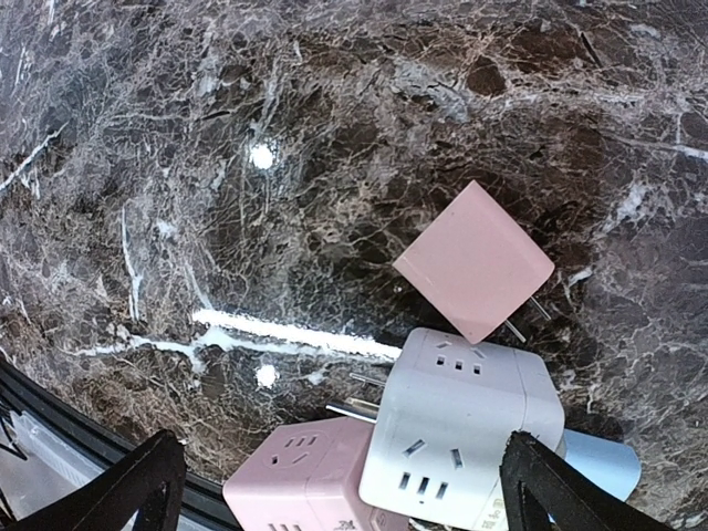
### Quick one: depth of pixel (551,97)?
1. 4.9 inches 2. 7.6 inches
1

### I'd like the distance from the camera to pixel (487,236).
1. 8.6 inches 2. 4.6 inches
2

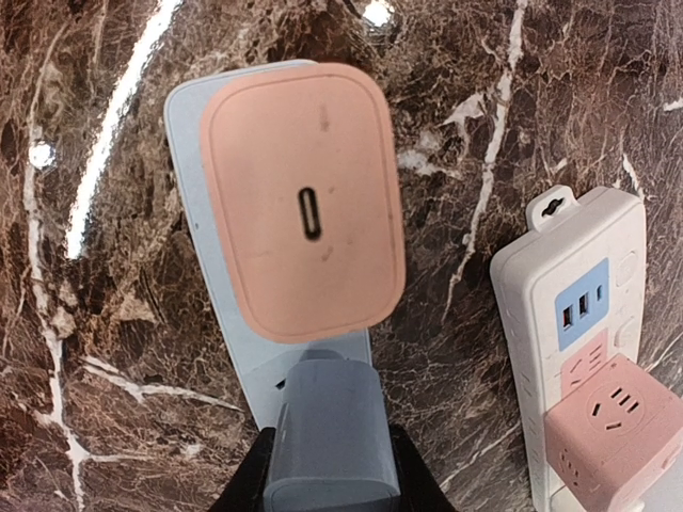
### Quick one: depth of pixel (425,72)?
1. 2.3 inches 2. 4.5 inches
2

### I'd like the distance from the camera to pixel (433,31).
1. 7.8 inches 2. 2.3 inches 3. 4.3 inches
3

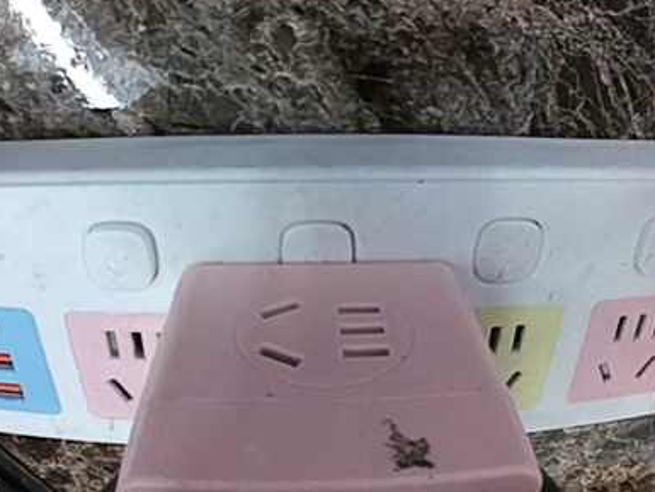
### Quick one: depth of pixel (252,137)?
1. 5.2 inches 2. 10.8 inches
1

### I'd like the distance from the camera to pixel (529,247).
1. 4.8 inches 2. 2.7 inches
1

